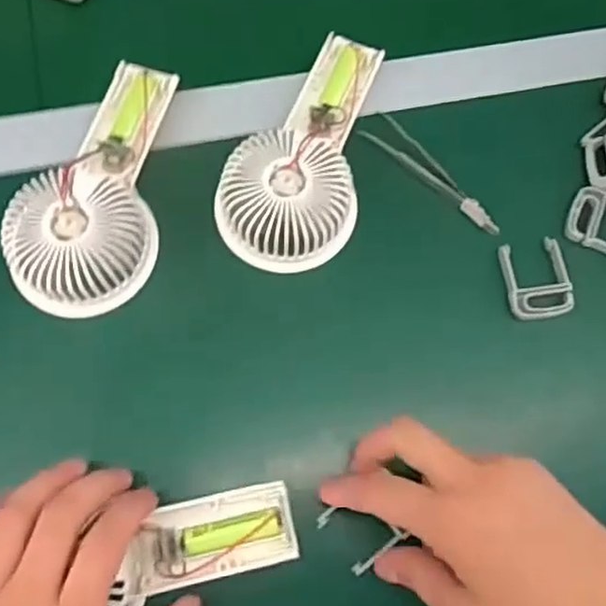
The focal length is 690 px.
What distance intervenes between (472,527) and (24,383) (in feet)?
1.105

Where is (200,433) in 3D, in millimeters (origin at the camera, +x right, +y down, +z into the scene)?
(-85, 106, 576)

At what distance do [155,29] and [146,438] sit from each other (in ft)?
1.538

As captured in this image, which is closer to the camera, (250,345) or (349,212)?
(349,212)

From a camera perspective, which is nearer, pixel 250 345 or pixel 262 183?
pixel 262 183

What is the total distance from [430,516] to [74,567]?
0.170 meters

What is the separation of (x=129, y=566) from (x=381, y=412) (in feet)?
0.842

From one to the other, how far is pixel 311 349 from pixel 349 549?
175 mm

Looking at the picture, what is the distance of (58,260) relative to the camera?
40.0cm

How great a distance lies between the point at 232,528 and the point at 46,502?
3.74 inches

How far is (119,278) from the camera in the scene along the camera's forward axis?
0.412 meters

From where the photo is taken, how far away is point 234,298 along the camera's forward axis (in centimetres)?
56.2

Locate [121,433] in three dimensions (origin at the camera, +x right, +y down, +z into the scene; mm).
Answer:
(-144, 103, 556)

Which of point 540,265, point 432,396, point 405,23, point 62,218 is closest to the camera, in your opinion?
point 62,218

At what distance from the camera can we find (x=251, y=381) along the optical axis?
57.6 cm

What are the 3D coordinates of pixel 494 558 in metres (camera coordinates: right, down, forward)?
(0.090, 0.119, 0.330)

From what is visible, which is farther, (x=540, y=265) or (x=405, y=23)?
(x=405, y=23)

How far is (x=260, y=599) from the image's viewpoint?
0.437 meters

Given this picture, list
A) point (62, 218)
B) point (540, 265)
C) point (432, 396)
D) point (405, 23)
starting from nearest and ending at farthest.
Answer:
1. point (62, 218)
2. point (540, 265)
3. point (432, 396)
4. point (405, 23)

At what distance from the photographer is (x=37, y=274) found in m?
0.400

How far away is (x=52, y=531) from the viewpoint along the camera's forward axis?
1.091 feet

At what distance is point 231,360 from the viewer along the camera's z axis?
1.878ft

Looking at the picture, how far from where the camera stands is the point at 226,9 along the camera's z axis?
2.533ft
